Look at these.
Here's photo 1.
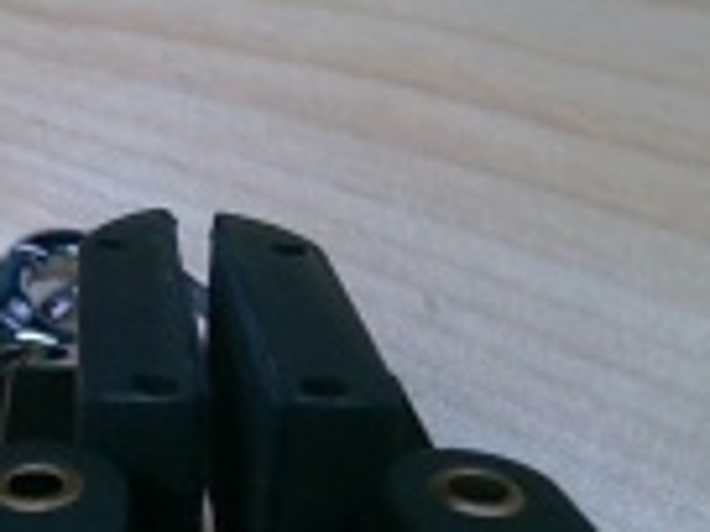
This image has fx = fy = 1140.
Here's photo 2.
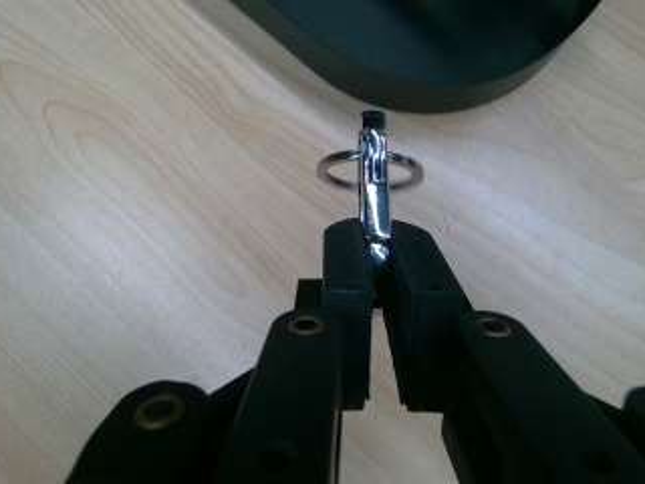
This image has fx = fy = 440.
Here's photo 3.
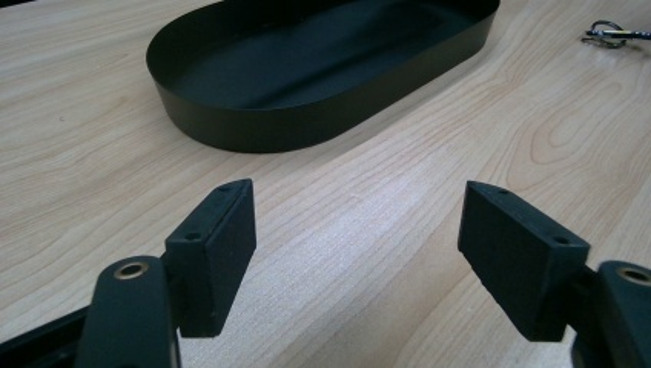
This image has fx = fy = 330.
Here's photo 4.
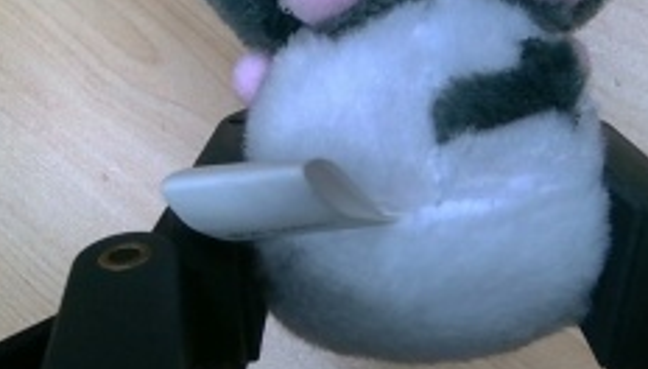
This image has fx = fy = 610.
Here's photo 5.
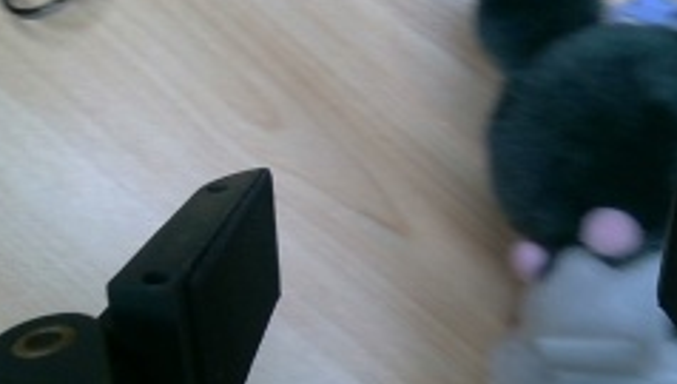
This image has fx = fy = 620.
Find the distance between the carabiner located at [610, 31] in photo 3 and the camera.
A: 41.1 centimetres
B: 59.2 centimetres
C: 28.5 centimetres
C
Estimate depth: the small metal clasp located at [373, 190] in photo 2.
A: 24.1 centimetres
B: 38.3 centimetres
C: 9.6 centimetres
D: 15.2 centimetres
C
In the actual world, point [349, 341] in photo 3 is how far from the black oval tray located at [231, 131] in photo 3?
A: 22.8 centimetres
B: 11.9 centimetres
B
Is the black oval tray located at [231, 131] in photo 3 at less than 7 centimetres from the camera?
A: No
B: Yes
A
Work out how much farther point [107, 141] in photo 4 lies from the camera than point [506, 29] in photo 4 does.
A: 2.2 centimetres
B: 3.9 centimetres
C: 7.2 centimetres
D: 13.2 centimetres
D
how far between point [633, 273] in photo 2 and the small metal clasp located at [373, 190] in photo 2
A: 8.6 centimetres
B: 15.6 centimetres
B
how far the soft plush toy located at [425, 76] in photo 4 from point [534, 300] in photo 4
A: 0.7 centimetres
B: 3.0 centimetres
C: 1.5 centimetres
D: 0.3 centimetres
B
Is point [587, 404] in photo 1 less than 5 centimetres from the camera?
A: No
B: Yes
A
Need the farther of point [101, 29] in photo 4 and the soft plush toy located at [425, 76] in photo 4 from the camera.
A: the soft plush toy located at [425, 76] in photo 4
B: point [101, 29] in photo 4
B
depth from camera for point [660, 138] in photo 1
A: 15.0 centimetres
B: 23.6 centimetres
A
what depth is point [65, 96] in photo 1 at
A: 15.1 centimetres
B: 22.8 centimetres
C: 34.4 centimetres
A
